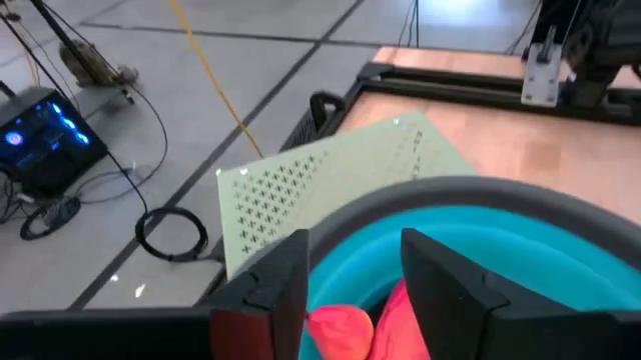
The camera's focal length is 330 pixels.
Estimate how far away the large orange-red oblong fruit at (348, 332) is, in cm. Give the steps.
Physical span ≈ 3.1 cm
Edge pixels: (309, 332), (373, 332)
Span in pixels = 373 - 309 = 64 px
Distance from the camera = focal length · physical span / span in pixels = 330 · 3.1 / 64 = 16.0 cm
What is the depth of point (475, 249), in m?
0.192
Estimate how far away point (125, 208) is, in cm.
177.5
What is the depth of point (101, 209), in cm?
180.2
